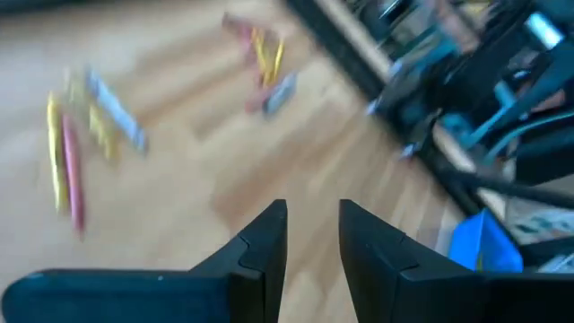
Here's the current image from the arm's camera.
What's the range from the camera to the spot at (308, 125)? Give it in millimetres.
It's 424 mm away.
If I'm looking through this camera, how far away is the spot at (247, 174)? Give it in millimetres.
Somewhere near 329 mm.
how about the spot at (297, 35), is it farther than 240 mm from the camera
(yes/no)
yes
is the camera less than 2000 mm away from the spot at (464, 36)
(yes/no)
yes
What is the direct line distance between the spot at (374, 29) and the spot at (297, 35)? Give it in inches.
Estimated: 82.7 in.
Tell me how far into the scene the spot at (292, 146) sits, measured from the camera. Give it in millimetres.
Somewhere near 387 mm.
